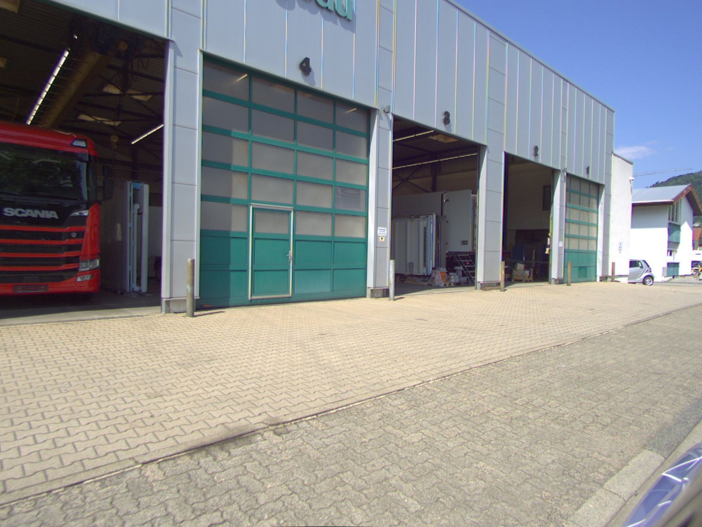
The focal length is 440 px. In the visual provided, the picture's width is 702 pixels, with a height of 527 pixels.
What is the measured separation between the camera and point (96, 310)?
7763 millimetres

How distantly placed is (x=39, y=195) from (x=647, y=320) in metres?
12.9

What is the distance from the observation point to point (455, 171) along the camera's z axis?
30.0 meters

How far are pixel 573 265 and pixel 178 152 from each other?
1682cm

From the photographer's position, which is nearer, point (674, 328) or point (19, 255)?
point (19, 255)

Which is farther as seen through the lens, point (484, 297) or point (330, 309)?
point (484, 297)

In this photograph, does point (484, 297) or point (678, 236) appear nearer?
point (484, 297)

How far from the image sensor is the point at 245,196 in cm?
892

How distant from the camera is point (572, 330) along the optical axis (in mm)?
8503

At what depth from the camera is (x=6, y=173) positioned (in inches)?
337

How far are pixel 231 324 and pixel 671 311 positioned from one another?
11628mm

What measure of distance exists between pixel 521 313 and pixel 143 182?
9402 mm

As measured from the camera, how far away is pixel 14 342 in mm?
5261

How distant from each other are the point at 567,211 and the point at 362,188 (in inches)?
493

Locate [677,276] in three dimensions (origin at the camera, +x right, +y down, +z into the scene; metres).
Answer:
(23.40, 0.90, 32.74)

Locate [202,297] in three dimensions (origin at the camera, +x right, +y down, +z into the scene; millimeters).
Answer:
(-2905, 632, 8360)

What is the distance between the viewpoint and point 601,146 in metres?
21.9

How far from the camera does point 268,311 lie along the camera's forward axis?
27.6 ft

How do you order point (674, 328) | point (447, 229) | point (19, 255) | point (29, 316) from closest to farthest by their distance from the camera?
point (29, 316), point (19, 255), point (674, 328), point (447, 229)

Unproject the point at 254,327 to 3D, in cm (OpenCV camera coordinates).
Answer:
(-157, 99, 700)

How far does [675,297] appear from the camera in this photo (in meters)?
15.8

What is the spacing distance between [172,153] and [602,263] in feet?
71.9

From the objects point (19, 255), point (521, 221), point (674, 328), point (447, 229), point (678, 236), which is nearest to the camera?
point (19, 255)
